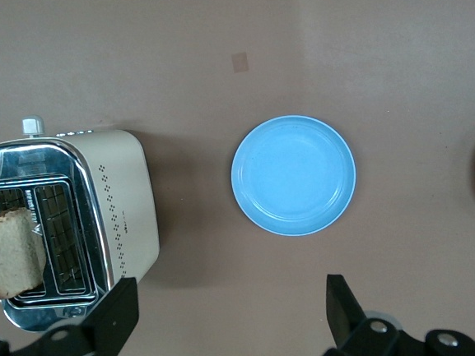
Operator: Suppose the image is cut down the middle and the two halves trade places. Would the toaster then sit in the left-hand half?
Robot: No.
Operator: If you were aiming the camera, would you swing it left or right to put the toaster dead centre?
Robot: Left.
